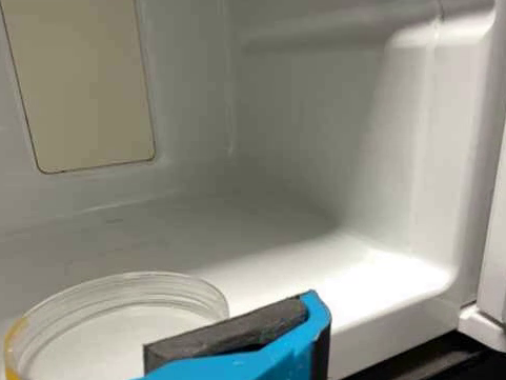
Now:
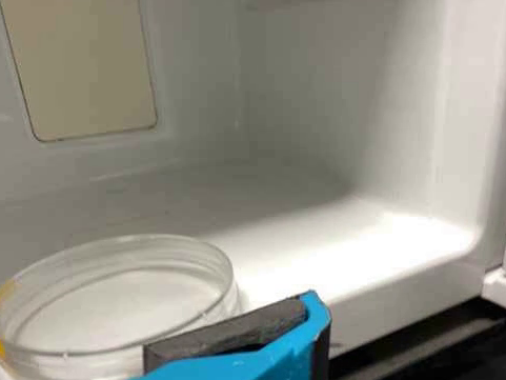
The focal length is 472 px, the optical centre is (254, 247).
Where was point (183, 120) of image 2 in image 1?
[180, 153]
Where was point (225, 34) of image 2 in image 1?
[221, 74]
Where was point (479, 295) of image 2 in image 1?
[455, 329]
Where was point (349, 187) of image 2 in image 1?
[336, 224]
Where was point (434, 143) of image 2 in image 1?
[414, 190]
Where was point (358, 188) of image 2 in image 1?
[344, 225]
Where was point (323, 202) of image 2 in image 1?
[312, 237]
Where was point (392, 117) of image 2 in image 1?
[376, 163]
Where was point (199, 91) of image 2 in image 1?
[195, 126]
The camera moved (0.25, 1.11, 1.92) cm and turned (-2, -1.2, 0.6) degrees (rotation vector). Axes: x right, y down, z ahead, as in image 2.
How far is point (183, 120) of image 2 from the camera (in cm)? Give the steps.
In image 1: (180, 153)
Lens distortion: small
Without the rotation = (180, 153) rotated by (2, 1.2, -0.6) degrees = (189, 137)
Disparity in y = 137 - 120 = 17 px
Pixels from centre = 137 - 247 = -110 px
Depth = (focal length * move down - pixels from centre * move ahead) / disparity = (472 * 1.11 - (-110) * 1.92) / 17 = (523.92 - (-211.2)) / 17 = 735.12 / 17 = 43.2 cm
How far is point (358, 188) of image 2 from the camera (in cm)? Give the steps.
In image 1: (344, 225)
Lens distortion: small
Without the rotation = (344, 225) rotated by (2, 1.2, -0.6) degrees = (354, 207)
Disparity in y = 207 - 188 = 19 px
Pixels from centre = 207 - 247 = -40 px
Depth = (focal length * move down - pixels from centre * move ahead) / disparity = (472 * 1.11 - (-40) * 1.92) / 19 = (523.92 - (-76.8)) / 19 = 600.72 / 19 = 31.6 cm
